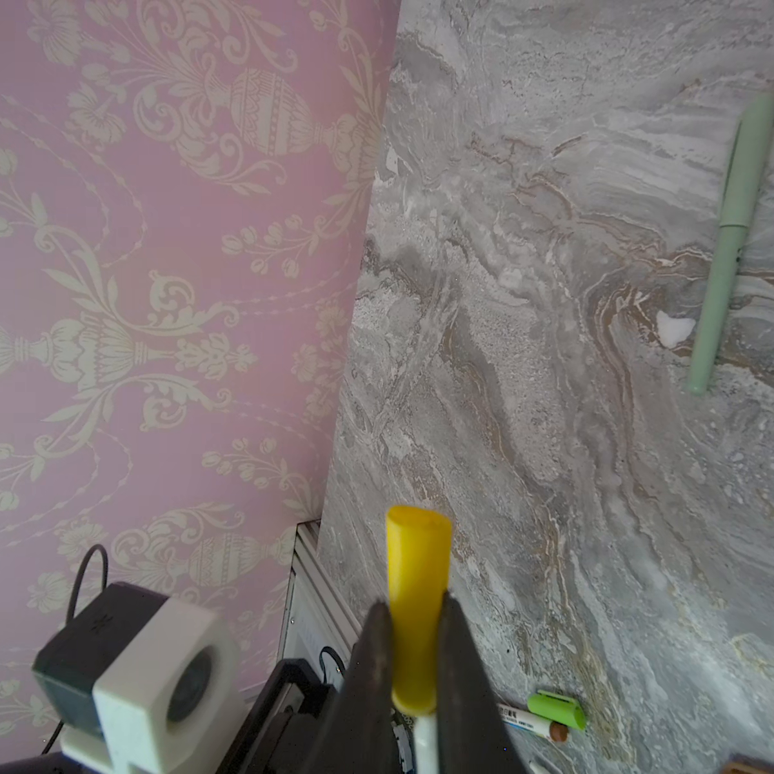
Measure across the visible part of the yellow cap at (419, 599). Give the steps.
True size ≈ 4.1 cm
Edge pixels: (419, 508), (419, 716)
Size in pixels = 716 − 508 = 208 px
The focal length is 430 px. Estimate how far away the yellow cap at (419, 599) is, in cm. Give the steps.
Depth = focal length × true size ÷ size in pixels = 430 × 4.1 ÷ 208 = 8.5 cm
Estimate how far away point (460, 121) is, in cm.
40.0
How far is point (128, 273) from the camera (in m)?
0.469
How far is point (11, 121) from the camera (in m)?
0.389
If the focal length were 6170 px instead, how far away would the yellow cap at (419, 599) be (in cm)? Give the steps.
Depth = focal length × true size ÷ size in pixels = 6170 × 4.1 ÷ 208 = 121.6 cm
